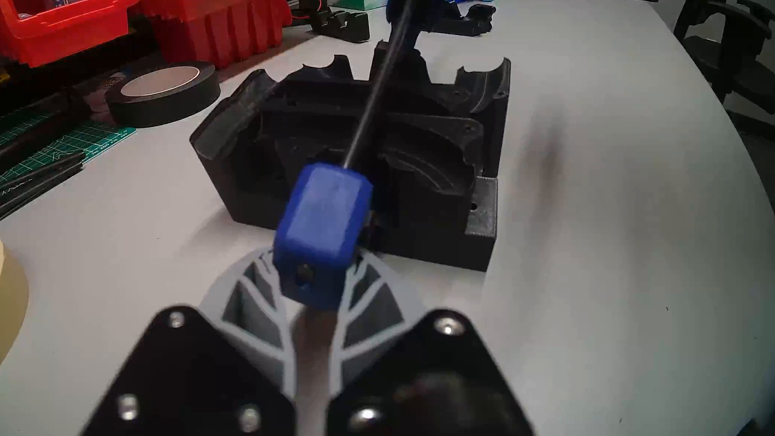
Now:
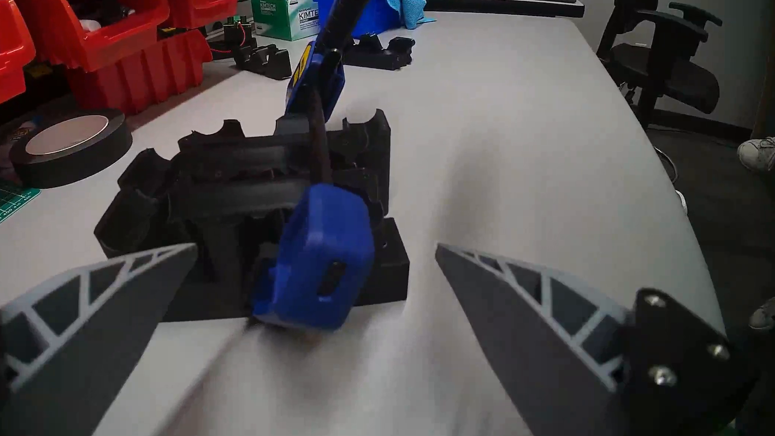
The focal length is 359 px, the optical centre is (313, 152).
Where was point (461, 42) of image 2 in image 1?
[541, 15]
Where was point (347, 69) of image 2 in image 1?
[422, 35]
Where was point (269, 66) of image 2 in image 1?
[347, 30]
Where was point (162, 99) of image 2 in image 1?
[244, 57]
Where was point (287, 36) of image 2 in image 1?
[359, 6]
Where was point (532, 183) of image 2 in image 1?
[623, 138]
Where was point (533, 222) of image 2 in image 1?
[628, 170]
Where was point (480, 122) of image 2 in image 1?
[568, 84]
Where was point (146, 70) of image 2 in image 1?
[231, 28]
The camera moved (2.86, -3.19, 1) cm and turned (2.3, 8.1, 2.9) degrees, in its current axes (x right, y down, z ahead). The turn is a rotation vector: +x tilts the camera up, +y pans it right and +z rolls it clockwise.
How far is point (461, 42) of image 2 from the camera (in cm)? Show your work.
In image 1: (541, 15)
Lens distortion: too large to triangulate
Depth ≈ 56.6 cm
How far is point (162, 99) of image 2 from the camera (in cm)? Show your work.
In image 1: (244, 57)
Lens distortion: small
Without the rotation = (244, 57) rotated by (-2.3, -8.1, -2.9) degrees = (186, 74)
Shift in y = 74 − 99 = -25 px
Pixels from centre = 74 − 152 = -78 px
Depth = (focal length × move down − pixels from centre × move ahead) / shift = (359 × (-3.19) − (-78) × 1) / (-25) = (-1145.21 − (-78)) / (-25) = -1067.21 / (-25) = 42.7 cm
